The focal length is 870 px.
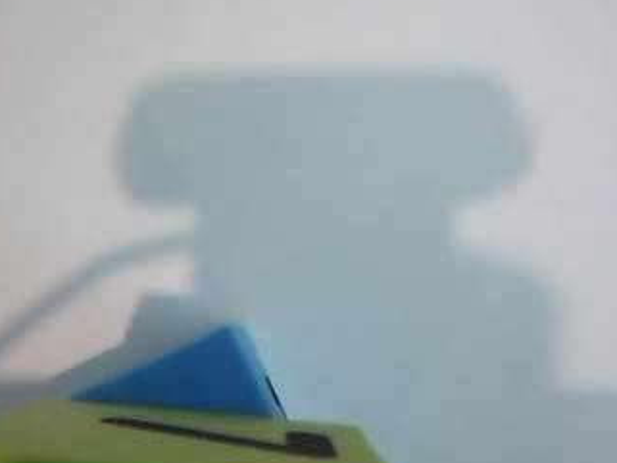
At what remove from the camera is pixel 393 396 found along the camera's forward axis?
7.31 inches

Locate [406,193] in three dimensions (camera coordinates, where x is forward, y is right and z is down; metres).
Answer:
(0.190, 0.021, -0.008)

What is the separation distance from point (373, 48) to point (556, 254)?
59 millimetres

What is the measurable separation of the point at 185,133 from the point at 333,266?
4.3cm

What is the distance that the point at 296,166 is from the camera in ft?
0.62

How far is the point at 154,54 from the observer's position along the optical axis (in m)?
0.19

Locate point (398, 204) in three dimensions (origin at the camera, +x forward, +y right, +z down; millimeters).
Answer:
(190, 19, -6)

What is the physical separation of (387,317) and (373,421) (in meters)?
0.02

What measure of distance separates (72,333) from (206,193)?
0.04 metres

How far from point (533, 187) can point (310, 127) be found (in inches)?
1.92

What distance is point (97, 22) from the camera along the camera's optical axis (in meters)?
0.19

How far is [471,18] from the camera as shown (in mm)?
194

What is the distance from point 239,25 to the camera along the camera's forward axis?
194 millimetres

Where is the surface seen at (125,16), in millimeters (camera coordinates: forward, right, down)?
(194, -40, -48)

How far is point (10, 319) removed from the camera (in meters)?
0.19

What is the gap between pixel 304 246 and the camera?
18.9 centimetres

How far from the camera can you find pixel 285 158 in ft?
0.63

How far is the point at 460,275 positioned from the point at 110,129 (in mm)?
82
